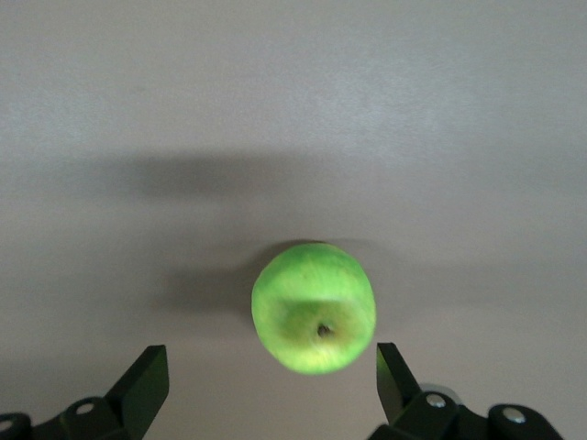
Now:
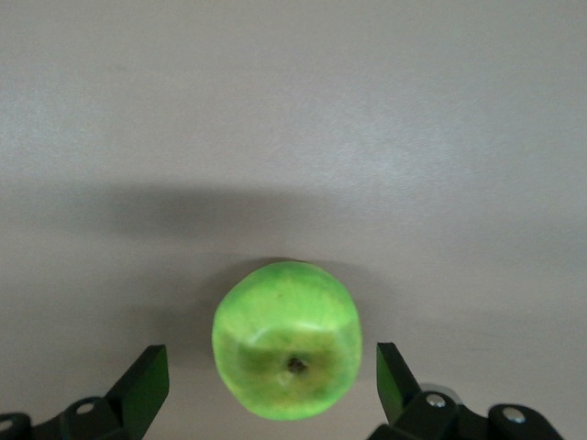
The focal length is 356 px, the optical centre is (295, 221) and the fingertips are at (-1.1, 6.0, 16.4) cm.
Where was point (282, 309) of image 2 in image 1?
[308, 287]
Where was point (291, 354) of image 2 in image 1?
[318, 322]
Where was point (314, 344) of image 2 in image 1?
[336, 312]
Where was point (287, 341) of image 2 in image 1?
[314, 312]
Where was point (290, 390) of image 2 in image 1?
[320, 349]
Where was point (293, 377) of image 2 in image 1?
[321, 339]
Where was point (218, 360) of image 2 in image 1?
[259, 332]
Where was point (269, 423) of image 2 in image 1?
[306, 377]
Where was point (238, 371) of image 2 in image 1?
[277, 339]
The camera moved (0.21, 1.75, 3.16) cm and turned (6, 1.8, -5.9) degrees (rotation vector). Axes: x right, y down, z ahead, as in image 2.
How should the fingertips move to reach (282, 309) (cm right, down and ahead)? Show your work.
Same point in image 1: (308, 287)
Lens distortion: small
Corrected for the turn = (308, 287) rotated by (-6, -1.8, 5.9) degrees = (288, 327)
Disparity in y = 327 − 309 = 18 px
Pixels from centre = 327 − 221 = 106 px
Depth = (focal length × move down − pixels from centre × move ahead) / disparity = (356 × 1.75 − 106 × 3.16) / 18 = (623 − 334.96) / 18 = 288.04 / 18 = 16.0 cm
Right of the camera = (x − centre x) × depth / focal length = (282 − 295) × 16.0 / 356 = -0.6 cm
Down from the camera = (y − centre y) × depth / focal length = (309 − 221) × 16.0 / 356 = 4.0 cm
Offset = (right, down, depth) − fingertips = (-0.6, 4.0, 16.0) − (-1.1, 6.0, 16.4) = (0.5, -2.0, -0.4) cm
Between the fingers? no
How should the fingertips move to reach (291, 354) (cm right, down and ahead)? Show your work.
Same point in image 1: (318, 322)
Lens distortion: small
Corrected for the turn = (318, 322) rotated by (-6, -1.8, 5.9) degrees = (295, 365)
Disparity in y = 365 − 354 = 11 px
Pixels from centre = 365 − 221 = 144 px
Depth = (focal length × move down − pixels from centre × move ahead) / disparity = (356 × 1.75 − 144 × 3.16) / 11 = (623 − 455.04) / 11 = 167.96 / 11 = 15.3 cm
Right of the camera = (x − centre x) × depth / focal length = (291 − 295) × 15.3 / 356 = -0.2 cm
Down from the camera = (y − centre y) × depth / focal length = (354 − 221) × 15.3 / 356 = 5.7 cm
Offset = (right, down, depth) − fingertips = (-0.2, 5.7, 15.3) − (-1.1, 6.0, 16.4) = (0.9, -0.3, -1.1) cm
Between the fingers? yes
